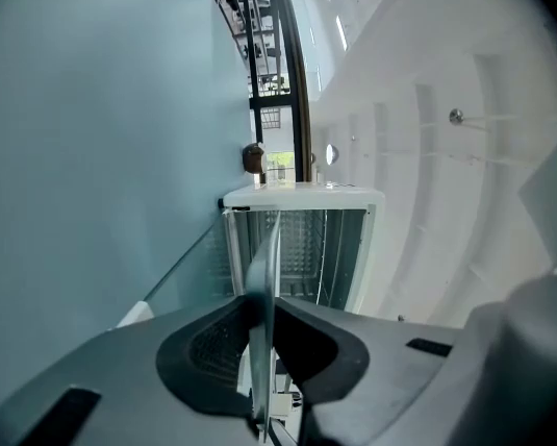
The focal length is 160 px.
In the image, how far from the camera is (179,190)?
0.152 metres

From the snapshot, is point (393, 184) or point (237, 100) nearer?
point (237, 100)

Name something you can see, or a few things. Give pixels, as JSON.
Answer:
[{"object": "baking tray", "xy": [262, 268]}]

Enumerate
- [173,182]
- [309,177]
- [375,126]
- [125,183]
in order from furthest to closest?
[375,126] > [309,177] > [173,182] > [125,183]

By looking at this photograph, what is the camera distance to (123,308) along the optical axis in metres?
0.072

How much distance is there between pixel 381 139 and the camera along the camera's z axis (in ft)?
10.669

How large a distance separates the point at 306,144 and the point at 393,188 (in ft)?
12.094

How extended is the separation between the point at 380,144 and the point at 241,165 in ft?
14.036

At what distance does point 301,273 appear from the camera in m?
0.562

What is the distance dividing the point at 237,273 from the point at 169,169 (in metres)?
0.202

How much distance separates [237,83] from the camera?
1.211 ft

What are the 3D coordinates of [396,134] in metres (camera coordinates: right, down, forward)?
(2.672, -1.926, 2.877)

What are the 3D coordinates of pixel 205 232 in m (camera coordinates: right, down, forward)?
(-0.105, 0.015, 0.213)

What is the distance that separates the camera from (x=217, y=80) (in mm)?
228

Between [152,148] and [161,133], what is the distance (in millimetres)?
23

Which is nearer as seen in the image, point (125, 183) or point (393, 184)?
point (125, 183)

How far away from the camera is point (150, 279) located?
104 millimetres

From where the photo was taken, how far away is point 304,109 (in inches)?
24.71
